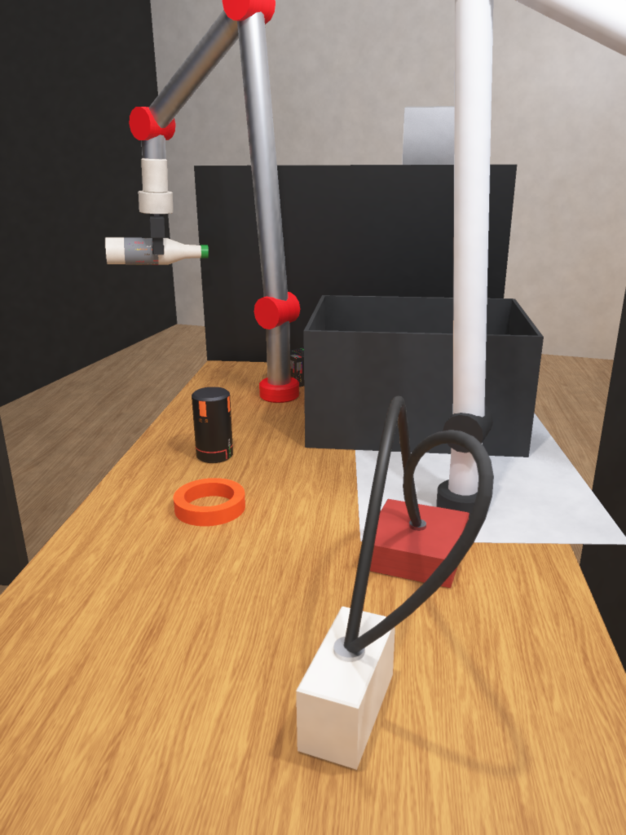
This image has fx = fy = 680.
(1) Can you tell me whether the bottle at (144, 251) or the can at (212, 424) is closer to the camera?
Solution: Weighing the bottle at (144, 251) against the can at (212, 424) for camera distance, the nearer is the can.
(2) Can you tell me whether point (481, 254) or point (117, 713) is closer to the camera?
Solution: Weighing point (481, 254) against point (117, 713) for camera distance, the nearer is point (117, 713).
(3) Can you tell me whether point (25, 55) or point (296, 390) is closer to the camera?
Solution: Weighing point (25, 55) against point (296, 390) for camera distance, the nearer is point (296, 390).
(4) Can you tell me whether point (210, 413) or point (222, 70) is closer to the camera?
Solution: Weighing point (210, 413) against point (222, 70) for camera distance, the nearer is point (210, 413).
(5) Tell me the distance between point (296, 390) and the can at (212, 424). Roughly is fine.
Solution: Going straight from point (296, 390) to the can at (212, 424) covers 0.4m.
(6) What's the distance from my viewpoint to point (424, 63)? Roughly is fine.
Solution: Point (424, 63) has a depth from the camera of 3.9m.
